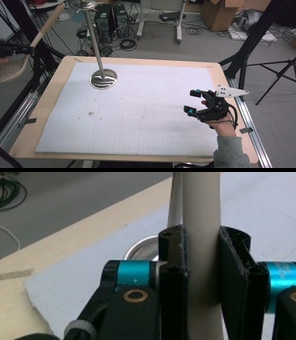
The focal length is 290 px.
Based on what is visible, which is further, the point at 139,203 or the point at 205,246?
the point at 139,203

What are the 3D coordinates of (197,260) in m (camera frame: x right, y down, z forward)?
(0.018, 0.002, 0.102)

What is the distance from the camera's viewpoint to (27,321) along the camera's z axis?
0.418m

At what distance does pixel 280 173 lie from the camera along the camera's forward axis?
0.641 meters

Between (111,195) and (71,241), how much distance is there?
1.103 metres

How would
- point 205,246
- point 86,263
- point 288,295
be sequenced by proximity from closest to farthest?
point 288,295, point 205,246, point 86,263

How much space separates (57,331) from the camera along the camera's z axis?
40.3 centimetres

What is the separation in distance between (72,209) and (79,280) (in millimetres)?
1101

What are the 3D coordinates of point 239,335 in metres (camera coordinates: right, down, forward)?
(0.025, 0.022, 0.079)

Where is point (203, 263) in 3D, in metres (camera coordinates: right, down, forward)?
(0.020, 0.002, 0.102)

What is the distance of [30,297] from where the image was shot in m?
0.432

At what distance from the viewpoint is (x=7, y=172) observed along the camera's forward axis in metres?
1.631

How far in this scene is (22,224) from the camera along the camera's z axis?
4.638ft

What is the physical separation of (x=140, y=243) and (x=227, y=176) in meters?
0.282

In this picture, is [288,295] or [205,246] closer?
[288,295]

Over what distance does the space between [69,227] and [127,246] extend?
11.6 centimetres

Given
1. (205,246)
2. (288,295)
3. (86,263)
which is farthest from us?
(86,263)

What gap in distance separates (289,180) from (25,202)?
1.289 metres

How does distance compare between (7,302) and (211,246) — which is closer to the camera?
(211,246)

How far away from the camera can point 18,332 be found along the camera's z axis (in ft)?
1.345

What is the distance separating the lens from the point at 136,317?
63mm

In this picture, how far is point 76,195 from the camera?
155.3 centimetres

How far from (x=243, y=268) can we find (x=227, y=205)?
51.6 cm
